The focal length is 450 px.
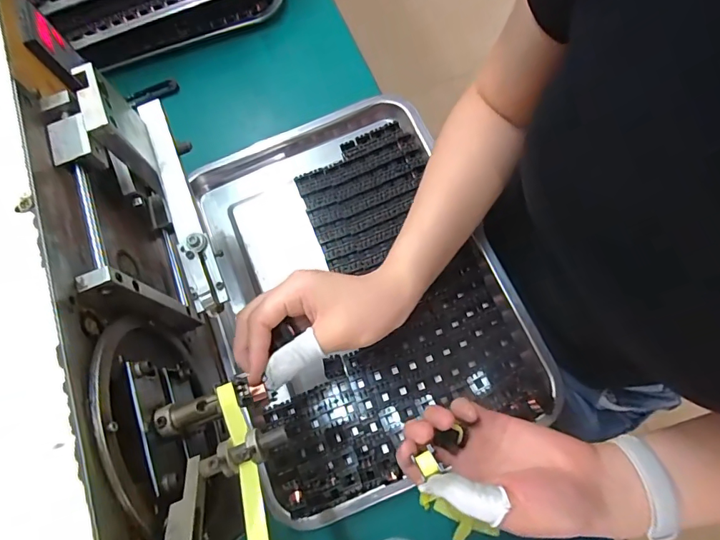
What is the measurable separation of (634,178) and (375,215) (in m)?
0.236

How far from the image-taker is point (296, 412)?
428mm

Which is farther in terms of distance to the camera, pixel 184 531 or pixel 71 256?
pixel 71 256

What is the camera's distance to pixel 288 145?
520 millimetres

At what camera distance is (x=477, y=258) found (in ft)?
1.585

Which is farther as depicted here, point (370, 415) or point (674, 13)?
point (370, 415)

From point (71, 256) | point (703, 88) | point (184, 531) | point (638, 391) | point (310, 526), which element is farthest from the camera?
point (638, 391)

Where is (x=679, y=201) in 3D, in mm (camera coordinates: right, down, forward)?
(242, -52, 342)

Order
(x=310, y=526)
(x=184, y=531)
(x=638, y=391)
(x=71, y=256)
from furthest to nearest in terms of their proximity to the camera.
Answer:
1. (x=638, y=391)
2. (x=310, y=526)
3. (x=71, y=256)
4. (x=184, y=531)

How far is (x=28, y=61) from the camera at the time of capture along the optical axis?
0.313 m

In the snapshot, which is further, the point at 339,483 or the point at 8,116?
the point at 339,483

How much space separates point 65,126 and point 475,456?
0.368m

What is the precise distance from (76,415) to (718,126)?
441mm

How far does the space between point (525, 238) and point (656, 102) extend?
234 millimetres

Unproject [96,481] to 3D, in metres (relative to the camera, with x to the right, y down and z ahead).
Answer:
(-0.127, 0.101, 0.215)

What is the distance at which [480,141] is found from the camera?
15.44 inches

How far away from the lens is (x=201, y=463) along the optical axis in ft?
0.872

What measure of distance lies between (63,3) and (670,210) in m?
0.670

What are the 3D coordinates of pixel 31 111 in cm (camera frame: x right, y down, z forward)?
(-22.2, -10.7, 30.0)

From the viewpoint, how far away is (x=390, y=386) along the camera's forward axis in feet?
1.415

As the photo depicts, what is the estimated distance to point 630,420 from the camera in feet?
1.807

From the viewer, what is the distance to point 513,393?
1.364 feet

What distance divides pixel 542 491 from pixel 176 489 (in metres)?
0.228
